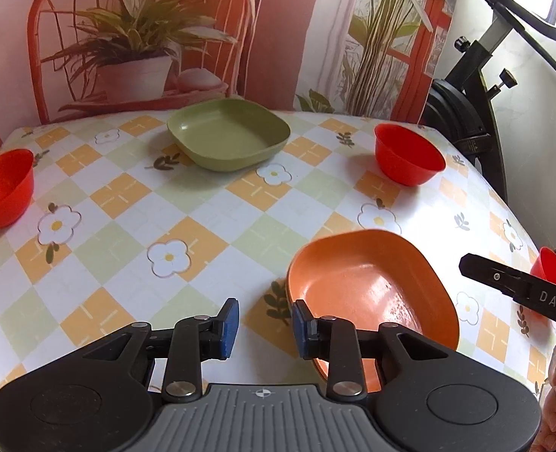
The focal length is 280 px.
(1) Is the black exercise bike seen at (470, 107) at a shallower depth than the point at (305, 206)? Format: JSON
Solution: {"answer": false}
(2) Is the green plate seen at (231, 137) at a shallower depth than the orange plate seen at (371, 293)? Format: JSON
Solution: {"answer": false}
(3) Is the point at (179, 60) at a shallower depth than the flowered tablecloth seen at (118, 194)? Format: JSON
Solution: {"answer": false}
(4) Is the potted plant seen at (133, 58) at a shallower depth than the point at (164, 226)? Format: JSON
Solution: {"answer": false}
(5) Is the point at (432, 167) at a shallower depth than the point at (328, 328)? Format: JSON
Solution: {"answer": false}
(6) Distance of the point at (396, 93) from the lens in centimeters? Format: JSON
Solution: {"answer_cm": 63.1}
